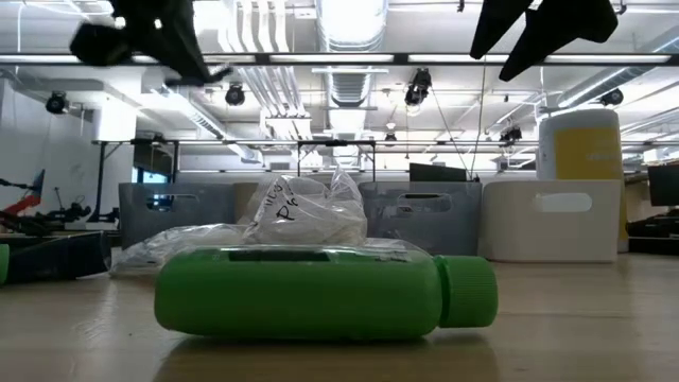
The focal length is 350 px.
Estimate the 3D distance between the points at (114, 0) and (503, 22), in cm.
37.3
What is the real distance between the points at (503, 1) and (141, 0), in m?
0.357
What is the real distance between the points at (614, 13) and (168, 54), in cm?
44.8
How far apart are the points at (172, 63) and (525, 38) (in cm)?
36.9
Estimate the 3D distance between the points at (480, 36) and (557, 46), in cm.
8.1
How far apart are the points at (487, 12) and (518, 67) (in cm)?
6.8
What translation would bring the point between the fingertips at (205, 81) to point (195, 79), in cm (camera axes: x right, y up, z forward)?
-0.8, 0.0, -0.8
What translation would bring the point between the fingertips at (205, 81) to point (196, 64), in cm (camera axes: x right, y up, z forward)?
-0.2, 1.3, -2.0
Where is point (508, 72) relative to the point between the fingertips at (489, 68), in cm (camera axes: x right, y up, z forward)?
2.4, 0.0, 1.1
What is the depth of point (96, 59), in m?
0.374
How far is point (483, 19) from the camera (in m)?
0.296
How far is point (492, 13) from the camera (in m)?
0.287
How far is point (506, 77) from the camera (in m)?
0.338
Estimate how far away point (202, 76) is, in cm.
40.1
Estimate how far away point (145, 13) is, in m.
0.363
